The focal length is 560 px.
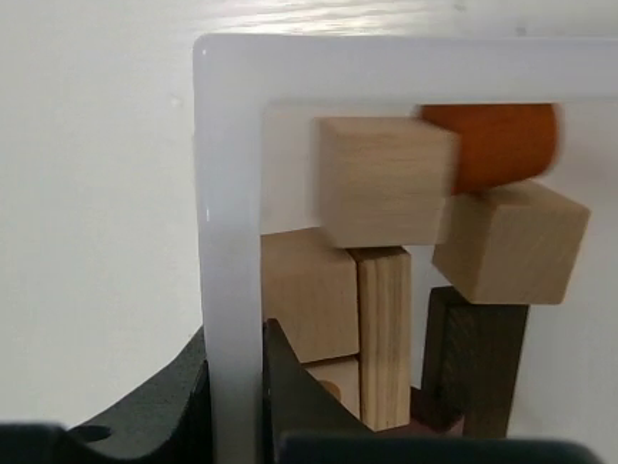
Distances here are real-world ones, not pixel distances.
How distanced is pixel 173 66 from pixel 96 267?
0.108m

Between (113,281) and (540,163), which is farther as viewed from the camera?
(113,281)

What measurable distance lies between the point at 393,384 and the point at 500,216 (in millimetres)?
60

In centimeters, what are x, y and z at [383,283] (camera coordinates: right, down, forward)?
(2.1, 1.5, 16.3)

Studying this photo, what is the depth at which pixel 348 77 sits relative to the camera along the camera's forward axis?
9.3 centimetres

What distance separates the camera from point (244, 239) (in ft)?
0.321

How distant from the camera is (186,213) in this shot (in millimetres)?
261

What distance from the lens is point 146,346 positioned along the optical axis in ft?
0.937

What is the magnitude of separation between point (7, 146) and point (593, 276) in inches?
10.67

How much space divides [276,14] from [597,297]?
17.5cm

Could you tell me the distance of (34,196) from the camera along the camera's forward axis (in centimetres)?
26.9

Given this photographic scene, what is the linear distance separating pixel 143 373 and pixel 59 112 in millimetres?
140

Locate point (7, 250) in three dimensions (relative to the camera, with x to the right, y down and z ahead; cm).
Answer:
(-15.8, 1.0, 28.1)

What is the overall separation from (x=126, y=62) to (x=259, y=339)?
0.184 m

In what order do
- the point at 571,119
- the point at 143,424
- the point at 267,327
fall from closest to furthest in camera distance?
the point at 143,424
the point at 267,327
the point at 571,119

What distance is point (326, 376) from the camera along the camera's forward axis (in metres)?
0.169

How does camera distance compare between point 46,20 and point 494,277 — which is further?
point 46,20

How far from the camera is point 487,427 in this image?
8.18 inches

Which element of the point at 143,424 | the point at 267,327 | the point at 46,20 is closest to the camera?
the point at 143,424

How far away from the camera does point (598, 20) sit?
216 millimetres

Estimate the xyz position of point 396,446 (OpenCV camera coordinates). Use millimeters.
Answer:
(5, 13, 34)

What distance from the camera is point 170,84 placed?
0.244 metres
